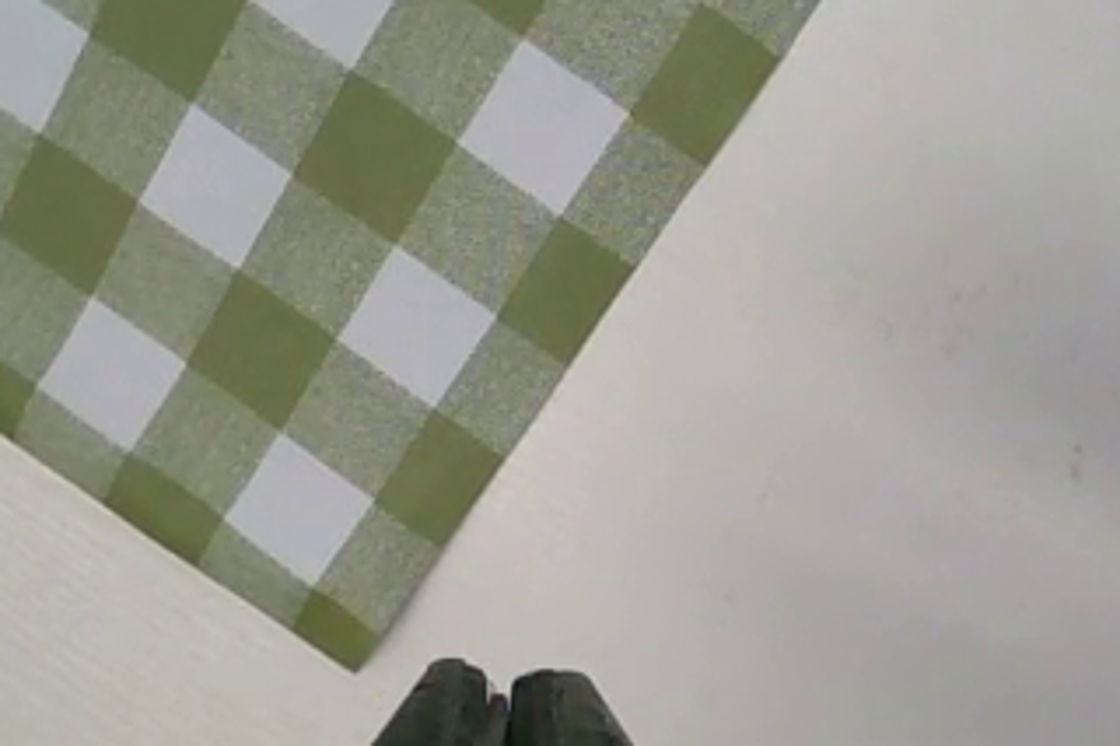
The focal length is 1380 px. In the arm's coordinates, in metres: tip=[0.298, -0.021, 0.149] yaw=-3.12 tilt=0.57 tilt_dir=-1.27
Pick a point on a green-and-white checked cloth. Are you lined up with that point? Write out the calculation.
Green-and-white checked cloth: at (225, 68)
Where the gripper would land: (632, 400)
Error right in the picture ≈ -0.084 m
Error up in the picture ≈ 0.065 m
Picture right, in the arm's axes = (cos(yaw), sin(yaw)) = (cos(-3.12), sin(-3.12)) = (-1.000, -0.022)
Picture up, in the arm's axes = (-sin(yaw), cos(yaw)) = (0.022, -1.000)
Move = error right * picture right + error up * picture up = -0.084 * (-1.000, -0.022) + 0.065 * (0.022, -1.000) = (0.085, -0.063) m
Target = tip + move = (0.298, -0.021) + (0.085, -0.063) = (0.383, -0.084) m
Length of the move = sqrt(0.085^2 + (-0.063)^2) = 0.106 m
Lined up (within 0.02 m)? 0.106 >= 0.02, so no
